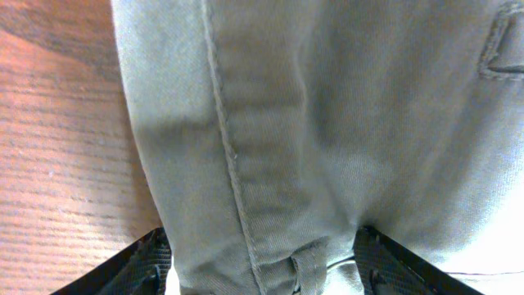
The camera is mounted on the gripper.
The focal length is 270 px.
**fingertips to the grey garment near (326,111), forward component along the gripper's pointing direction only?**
Approx. 0.5 cm

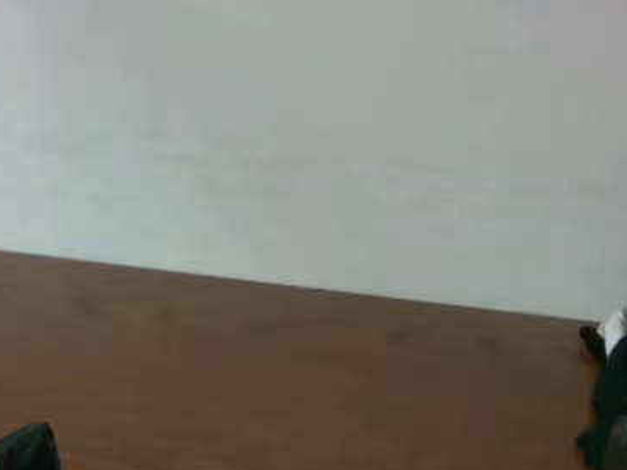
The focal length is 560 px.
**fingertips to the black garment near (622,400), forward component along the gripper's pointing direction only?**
Approx. 29.0 cm

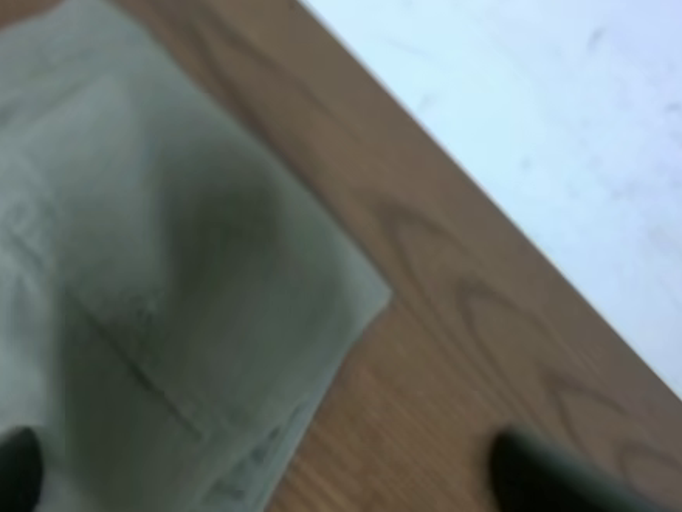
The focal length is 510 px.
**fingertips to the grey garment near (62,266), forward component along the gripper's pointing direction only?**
Approx. 13.6 cm

